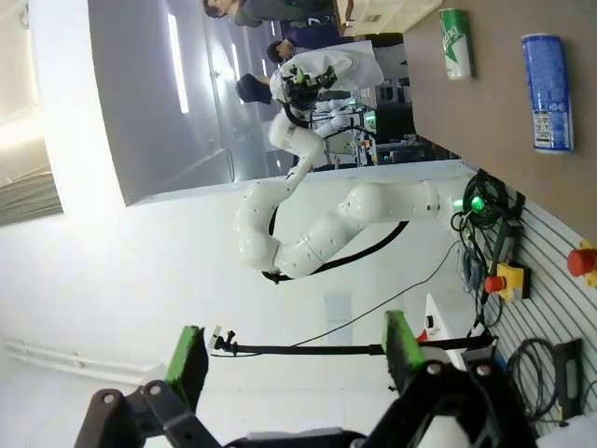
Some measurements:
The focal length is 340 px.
The depth of point column 55, row 224 is 2.05 meters.
The depth of point column 20, row 201 is 2.03 meters.
The depth of point column 80, row 381 is 2.54 meters.
